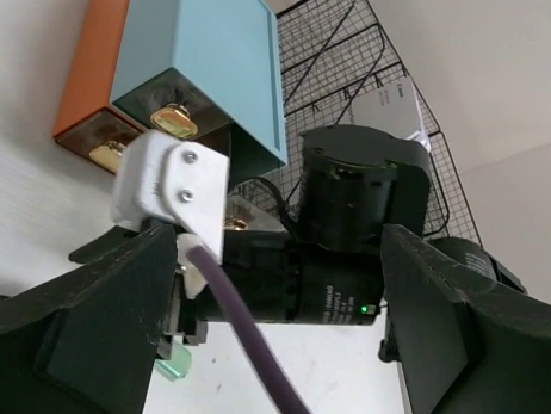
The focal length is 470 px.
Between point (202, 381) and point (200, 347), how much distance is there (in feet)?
0.106

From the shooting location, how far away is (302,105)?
2.592ft

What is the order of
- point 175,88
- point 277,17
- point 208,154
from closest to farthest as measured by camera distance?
1. point 208,154
2. point 175,88
3. point 277,17

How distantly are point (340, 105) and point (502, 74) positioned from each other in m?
0.350

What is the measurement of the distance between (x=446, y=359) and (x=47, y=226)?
370 millimetres

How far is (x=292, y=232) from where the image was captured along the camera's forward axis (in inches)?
10.63

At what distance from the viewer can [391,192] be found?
0.789 feet

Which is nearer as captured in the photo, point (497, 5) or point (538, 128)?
point (497, 5)

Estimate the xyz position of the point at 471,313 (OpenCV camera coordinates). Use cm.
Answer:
(3.3, 1.8, 7.7)

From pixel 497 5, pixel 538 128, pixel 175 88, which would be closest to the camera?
pixel 175 88

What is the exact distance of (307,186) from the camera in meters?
0.248

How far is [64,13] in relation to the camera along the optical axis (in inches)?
18.74

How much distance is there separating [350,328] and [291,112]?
388 millimetres

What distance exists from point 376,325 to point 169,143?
2.665 feet

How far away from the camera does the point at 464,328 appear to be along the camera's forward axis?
0.076 meters

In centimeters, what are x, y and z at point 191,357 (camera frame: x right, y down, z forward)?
(-8.0, 14.4, 45.9)

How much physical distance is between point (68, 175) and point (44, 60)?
0.378ft

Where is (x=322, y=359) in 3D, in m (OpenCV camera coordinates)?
(0.071, 0.226, 0.702)

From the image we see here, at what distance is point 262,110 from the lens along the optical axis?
46.0 centimetres

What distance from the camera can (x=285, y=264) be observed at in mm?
272

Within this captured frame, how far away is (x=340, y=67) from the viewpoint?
764 mm

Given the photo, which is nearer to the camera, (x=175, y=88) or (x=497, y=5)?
(x=175, y=88)

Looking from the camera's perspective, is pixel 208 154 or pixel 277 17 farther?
pixel 277 17
